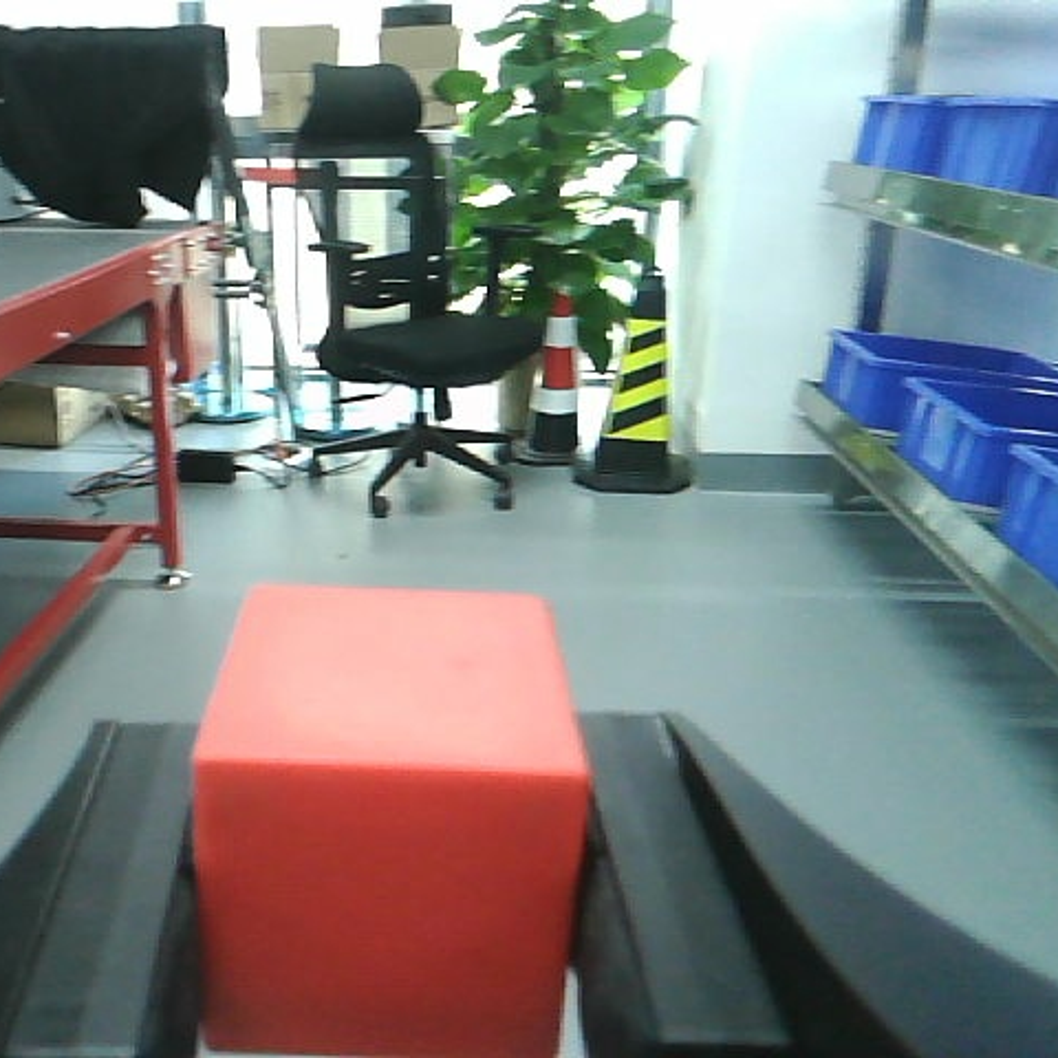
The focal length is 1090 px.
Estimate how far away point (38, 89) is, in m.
2.466
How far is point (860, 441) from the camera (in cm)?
235.3
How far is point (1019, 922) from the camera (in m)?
1.500
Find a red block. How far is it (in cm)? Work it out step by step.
Location: (391, 772)
Edge pixels: (195, 817), (583, 826)
Size in pixels = sqrt((583 - 195)**2 + (826 - 817)**2) = 388 px
Physical size ~ 3.2 cm
Distance from the camera = focal length * physical size / size in pixels = 1090 * 3.2 / 388 = 9.0 cm
